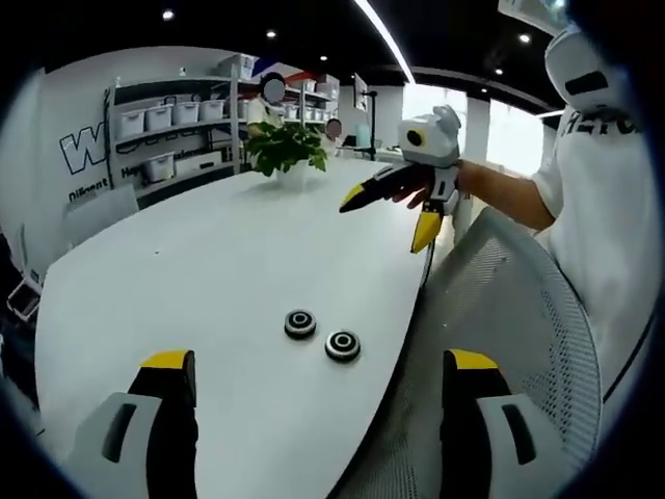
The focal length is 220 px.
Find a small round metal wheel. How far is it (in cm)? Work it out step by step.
Location: (343, 343)
Edges: (325, 346), (360, 346)
Span in the image = 360 - 325 = 35 px
Physical span ≈ 4.2 cm
Distance from the camera = focal length * physical span / span in the image = 220 * 4.2 / 35 = 26.4 cm
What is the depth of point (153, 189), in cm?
150.2
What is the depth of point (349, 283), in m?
0.38
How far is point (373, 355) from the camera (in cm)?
25.7
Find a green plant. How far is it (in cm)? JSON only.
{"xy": [283, 146], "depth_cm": 80.2}
